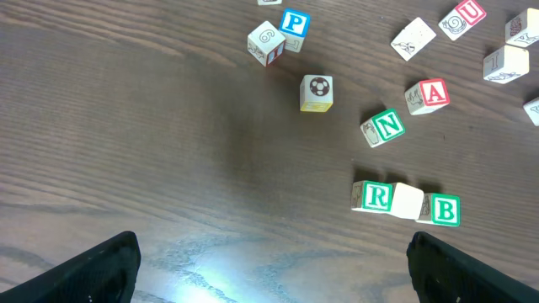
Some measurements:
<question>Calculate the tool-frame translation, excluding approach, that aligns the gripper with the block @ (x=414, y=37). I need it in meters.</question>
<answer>0.163 to the right, 0.053 up</answer>
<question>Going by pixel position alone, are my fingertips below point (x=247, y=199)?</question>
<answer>yes</answer>
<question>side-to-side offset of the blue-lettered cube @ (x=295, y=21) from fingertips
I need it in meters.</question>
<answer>0.026 to the right</answer>
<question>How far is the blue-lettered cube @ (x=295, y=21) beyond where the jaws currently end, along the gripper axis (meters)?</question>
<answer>0.259</answer>
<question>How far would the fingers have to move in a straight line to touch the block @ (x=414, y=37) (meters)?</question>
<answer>0.314</answer>
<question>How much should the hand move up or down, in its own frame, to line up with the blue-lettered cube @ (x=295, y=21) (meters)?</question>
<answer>0.069 up</answer>
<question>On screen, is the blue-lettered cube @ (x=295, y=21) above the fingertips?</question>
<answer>yes</answer>
